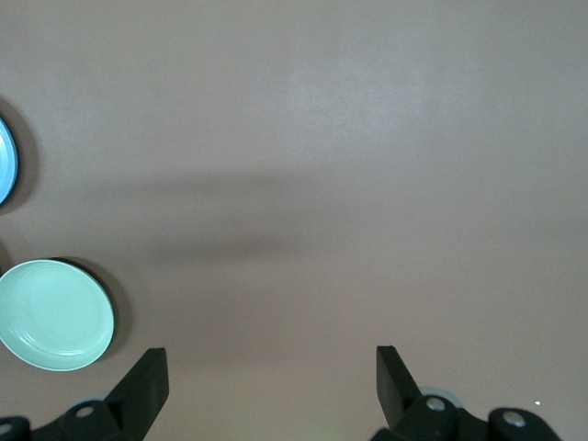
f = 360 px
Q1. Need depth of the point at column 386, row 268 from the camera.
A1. About 56.8 centimeters.

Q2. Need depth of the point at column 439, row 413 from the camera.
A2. About 9.9 centimeters.

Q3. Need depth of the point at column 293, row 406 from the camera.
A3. About 63.5 centimeters.

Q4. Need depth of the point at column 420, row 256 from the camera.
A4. About 56.2 centimeters.

